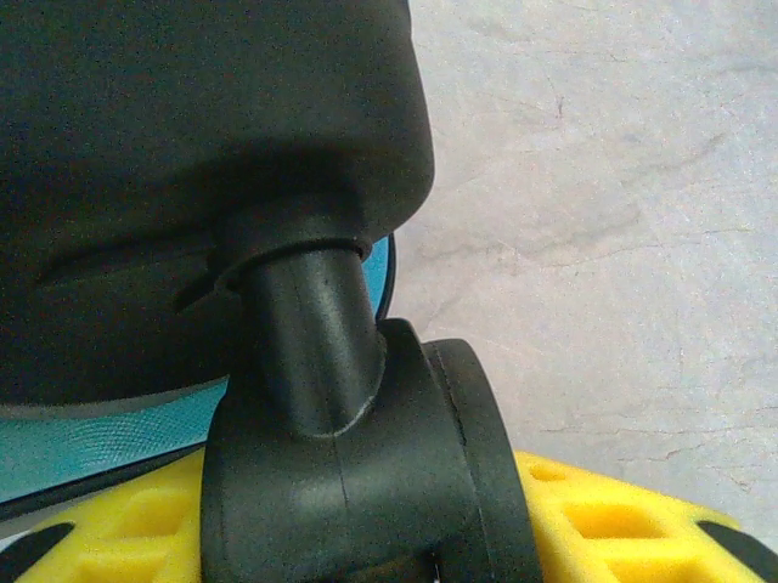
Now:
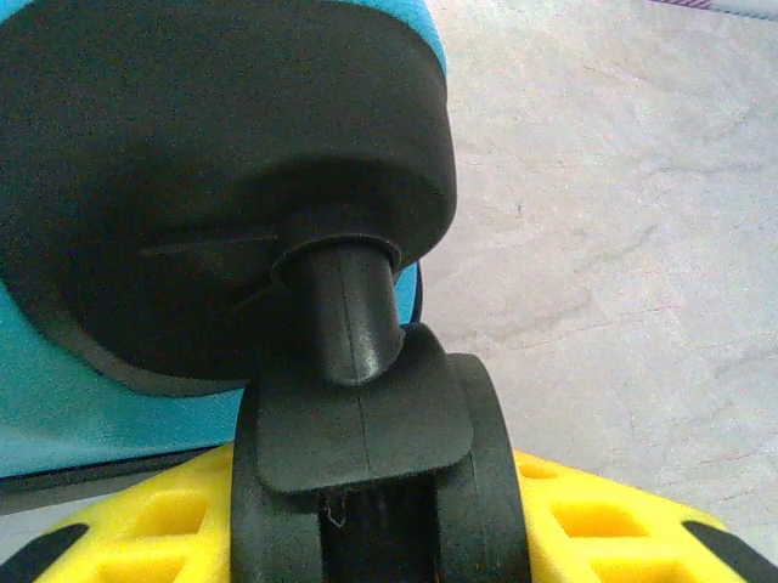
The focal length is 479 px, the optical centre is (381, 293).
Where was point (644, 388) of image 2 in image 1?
[698, 320]
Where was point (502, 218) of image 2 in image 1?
[539, 116]
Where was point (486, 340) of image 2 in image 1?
[514, 255]
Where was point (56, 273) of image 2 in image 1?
out of view
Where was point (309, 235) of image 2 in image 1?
moved
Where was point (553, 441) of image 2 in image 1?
[588, 374]
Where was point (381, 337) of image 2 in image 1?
moved
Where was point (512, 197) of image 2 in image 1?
[552, 93]
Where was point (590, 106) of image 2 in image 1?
out of view
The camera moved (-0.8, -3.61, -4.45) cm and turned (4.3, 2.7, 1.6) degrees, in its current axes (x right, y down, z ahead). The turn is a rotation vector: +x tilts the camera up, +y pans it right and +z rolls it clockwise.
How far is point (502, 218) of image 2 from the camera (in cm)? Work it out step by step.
In image 1: (539, 116)
Lens distortion: small
Without the rotation = (539, 116) rotated by (-4.3, -2.7, -1.6) degrees = (507, 154)
Shift in y = 154 − 218 = -64 px
Pixels from centre = 154 − 293 = -139 px
Depth = (focal length × move down − pixels from centre × move ahead) / shift = (479 × (-3.61) − (-139) × (-4.45)) / (-64) = (-1729.19 − 618.55) / (-64) = -2347.74 / (-64) = 36.7 cm
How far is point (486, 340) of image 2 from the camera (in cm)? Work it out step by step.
In image 1: (514, 255)
Lens distortion: small
Without the rotation = (514, 255) rotated by (-4.3, -2.7, -1.6) degrees = (489, 288)
Shift in y = 288 − 340 = -52 px
Pixels from centre = 288 − 293 = -5 px
Depth = (focal length × move down − pixels from centre × move ahead) / shift = (479 × (-3.61) − (-5) × (-4.45)) / (-52) = (-1729.19 − 22.25) / (-52) = -1751.44 / (-52) = 33.7 cm
